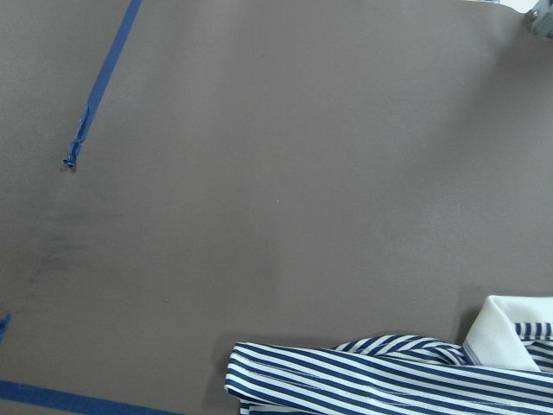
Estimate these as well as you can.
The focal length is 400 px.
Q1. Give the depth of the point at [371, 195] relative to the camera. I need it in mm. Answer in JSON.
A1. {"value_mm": 308}

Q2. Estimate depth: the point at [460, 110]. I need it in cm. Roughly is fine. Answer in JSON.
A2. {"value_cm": 35}

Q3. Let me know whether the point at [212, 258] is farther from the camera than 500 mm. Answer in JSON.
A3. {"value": false}

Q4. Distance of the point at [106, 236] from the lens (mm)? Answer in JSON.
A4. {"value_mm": 279}

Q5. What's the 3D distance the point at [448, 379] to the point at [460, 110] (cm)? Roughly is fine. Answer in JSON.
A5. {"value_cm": 22}

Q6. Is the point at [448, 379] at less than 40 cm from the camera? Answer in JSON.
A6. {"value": true}

